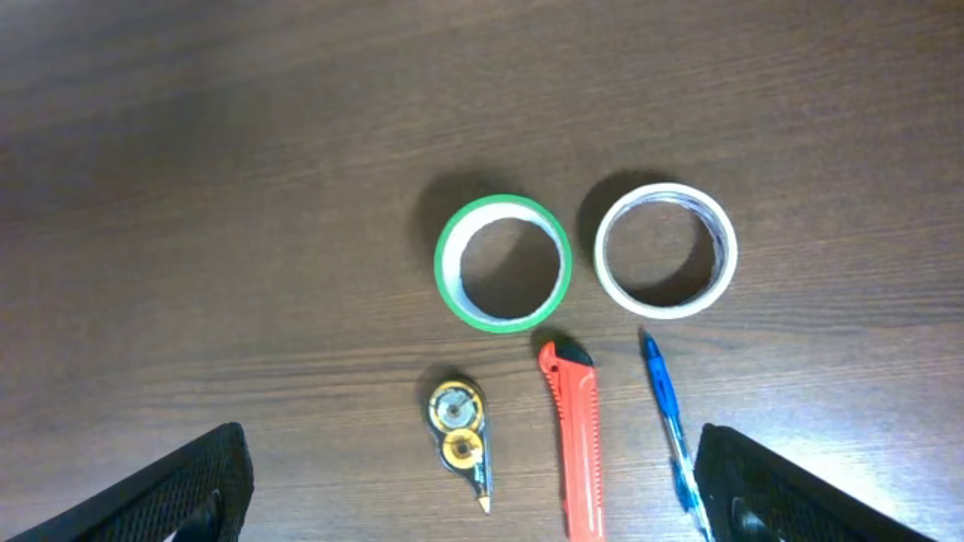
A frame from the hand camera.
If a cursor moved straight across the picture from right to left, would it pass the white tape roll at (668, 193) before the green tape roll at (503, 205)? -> yes
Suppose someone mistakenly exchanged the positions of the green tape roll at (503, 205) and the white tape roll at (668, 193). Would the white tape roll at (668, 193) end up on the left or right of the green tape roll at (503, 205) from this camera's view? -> left
